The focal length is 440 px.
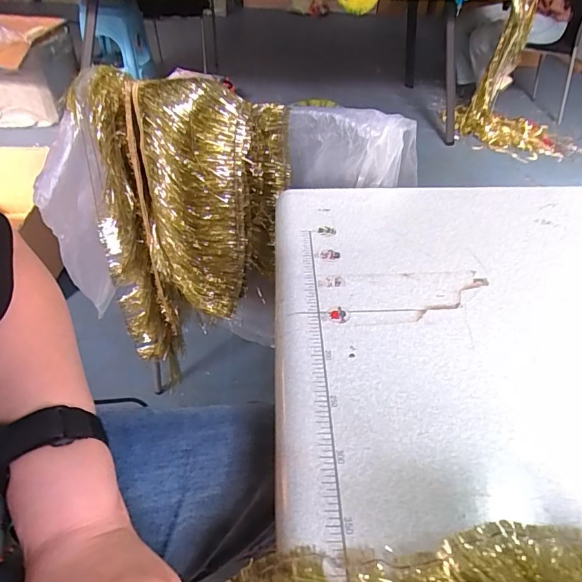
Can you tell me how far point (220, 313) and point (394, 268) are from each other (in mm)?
369

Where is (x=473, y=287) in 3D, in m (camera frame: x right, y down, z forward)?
(0.201, -0.003, 0.491)

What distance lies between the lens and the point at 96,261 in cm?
81.5

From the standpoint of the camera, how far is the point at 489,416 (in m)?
0.376

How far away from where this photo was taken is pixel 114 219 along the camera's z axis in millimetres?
765

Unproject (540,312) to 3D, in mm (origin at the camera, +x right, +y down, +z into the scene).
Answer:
(261, 23, 464)

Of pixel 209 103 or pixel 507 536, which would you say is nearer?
pixel 507 536

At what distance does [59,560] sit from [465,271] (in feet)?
1.491

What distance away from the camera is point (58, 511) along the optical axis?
264mm

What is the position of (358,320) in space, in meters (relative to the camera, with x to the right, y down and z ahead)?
(0.069, 0.030, 0.456)

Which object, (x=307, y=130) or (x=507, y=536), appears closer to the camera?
(x=507, y=536)

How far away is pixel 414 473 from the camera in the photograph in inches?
13.37

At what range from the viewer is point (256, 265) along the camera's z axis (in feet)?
2.458

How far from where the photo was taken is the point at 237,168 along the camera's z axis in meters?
0.625

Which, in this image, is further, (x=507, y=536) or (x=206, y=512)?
(x=206, y=512)

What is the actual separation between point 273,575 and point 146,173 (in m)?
0.561

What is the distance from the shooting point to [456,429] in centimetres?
36.7

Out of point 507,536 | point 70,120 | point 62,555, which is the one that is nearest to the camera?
point 62,555

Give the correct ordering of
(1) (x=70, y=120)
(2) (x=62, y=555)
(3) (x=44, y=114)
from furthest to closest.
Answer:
(3) (x=44, y=114) > (1) (x=70, y=120) > (2) (x=62, y=555)

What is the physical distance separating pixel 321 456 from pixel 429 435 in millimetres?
91

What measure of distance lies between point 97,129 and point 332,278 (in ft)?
1.371

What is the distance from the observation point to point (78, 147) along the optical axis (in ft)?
2.235

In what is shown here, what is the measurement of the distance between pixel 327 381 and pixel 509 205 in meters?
0.397
